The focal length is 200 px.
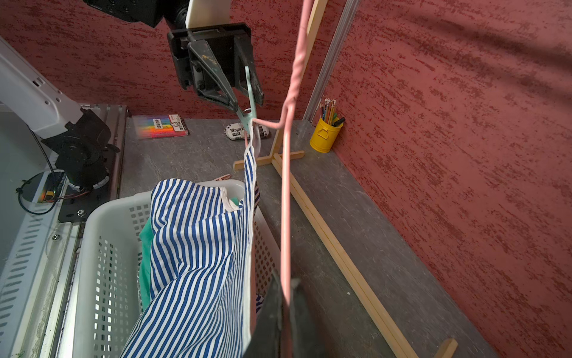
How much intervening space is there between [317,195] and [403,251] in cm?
28.9

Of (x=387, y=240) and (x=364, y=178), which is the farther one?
(x=364, y=178)

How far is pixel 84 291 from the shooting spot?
24.8 cm

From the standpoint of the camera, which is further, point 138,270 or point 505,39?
point 505,39

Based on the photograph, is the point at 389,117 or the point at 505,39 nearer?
the point at 505,39

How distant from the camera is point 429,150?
1.779 feet

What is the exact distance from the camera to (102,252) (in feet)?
0.97

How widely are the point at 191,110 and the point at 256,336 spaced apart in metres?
0.81

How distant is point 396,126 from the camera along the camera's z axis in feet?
2.02

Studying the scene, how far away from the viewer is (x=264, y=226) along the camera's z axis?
1.260 feet

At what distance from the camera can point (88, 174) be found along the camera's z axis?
40.8 centimetres

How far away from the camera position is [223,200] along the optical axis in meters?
0.35

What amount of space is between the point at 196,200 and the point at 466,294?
671mm

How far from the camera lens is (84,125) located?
358 mm

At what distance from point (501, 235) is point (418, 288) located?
0.693 ft

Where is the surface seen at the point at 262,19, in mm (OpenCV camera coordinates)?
(-63, -467, 645)

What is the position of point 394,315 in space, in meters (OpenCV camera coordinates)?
(0.251, 0.293, 0.449)

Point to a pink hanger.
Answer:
(285, 217)
